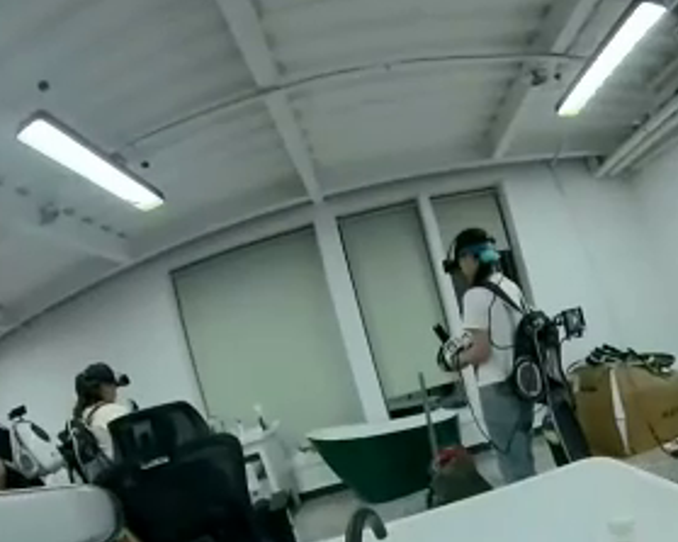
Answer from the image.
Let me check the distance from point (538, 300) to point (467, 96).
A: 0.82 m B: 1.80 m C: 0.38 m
B: 1.80 m
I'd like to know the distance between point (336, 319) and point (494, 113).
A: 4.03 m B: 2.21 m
B: 2.21 m
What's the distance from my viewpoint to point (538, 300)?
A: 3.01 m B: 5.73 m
A: 3.01 m
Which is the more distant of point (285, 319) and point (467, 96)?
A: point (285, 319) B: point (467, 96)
A: point (285, 319)
